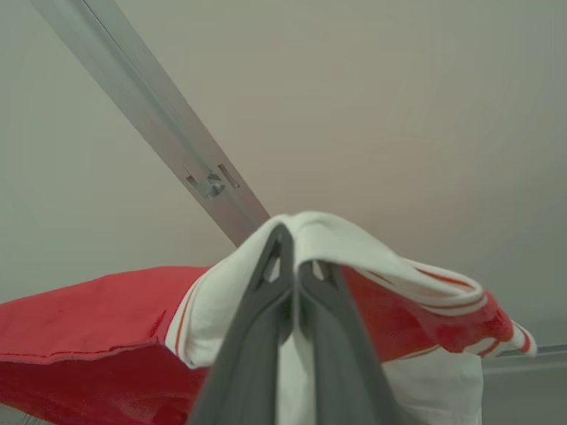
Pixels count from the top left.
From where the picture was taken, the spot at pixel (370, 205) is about 16 inches away.
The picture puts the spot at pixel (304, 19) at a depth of 12 inches.
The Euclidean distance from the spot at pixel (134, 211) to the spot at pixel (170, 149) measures 5 inches.
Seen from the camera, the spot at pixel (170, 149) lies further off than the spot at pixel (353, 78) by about 4 inches.
